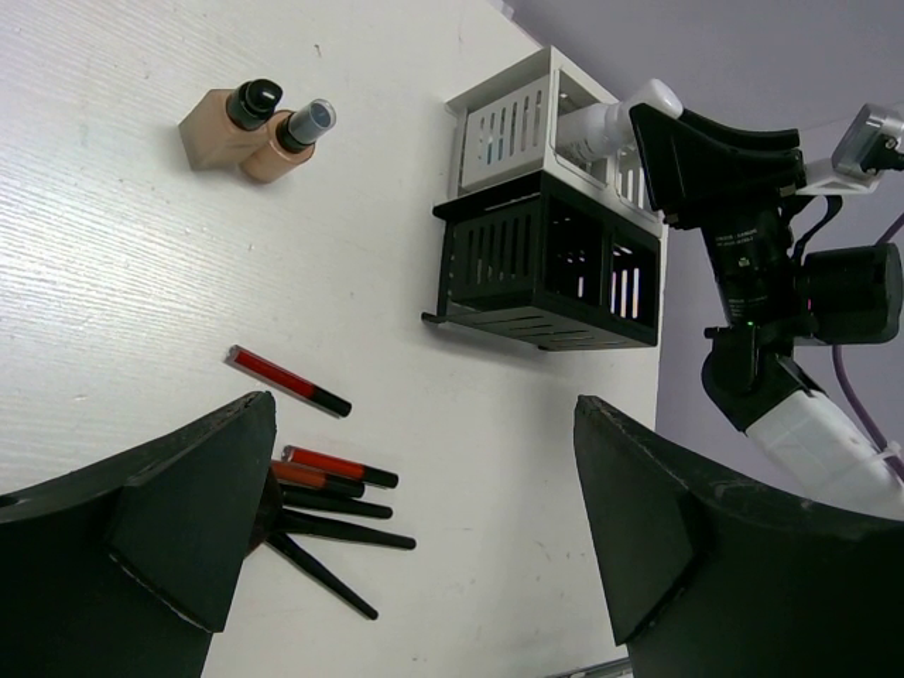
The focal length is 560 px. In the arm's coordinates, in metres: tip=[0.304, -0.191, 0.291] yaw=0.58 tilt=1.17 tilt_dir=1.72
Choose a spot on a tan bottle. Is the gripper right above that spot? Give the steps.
Tan bottle: pixel (223, 130)
Going straight down, the gripper lands at: (131, 404)
Gap right in the image ≈ 0.023 m
Gap up in the image ≈ 0.164 m
Image right, in the arm's axes = (cos(yaw), sin(yaw)) = (cos(0.58), sin(0.58)) = (0.836, 0.548)
Image up, in the arm's axes = (-sin(yaw), cos(yaw)) = (-0.548, 0.836)
Move = gap right × image right + gap up × image up = 0.023 × (0.836, 0.548) + 0.164 × (-0.548, 0.836) = (-0.071, 0.150) m
Target = tip + move = (0.304, -0.191) + (-0.071, 0.150) = (0.233, -0.041) m
Distance to move = √((-0.071)² + 0.150²) = 0.166 m
Lined up (within 0.02 m)? 0.166 ≥ 0.02, so no
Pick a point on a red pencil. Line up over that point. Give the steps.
Red pencil: pixel (297, 455)
Going straight down, the gripper lands at: (131, 404)
Gap right in the image ≈ 0.111 m
Gap up in the image ≈ -0.037 m
Image right, in the arm's axes = (cos(yaw), sin(yaw)) = (cos(0.58), sin(0.58)) = (0.836, 0.548)
Image up, in the arm's axes = (-sin(yaw), cos(yaw)) = (-0.548, 0.836)
Move = gap right × image right + gap up × image up = 0.111 × (0.836, 0.548) + (-0.037) × (-0.548, 0.836) = (0.113, 0.030) m
Target = tip + move = (0.304, -0.191) + (0.113, 0.030) = (0.417, -0.161) m
Distance to move = √(0.113² + 0.030²) = 0.117 m
Lined up before the move (within 0.02 m)? 0.117 ≥ 0.02, so no
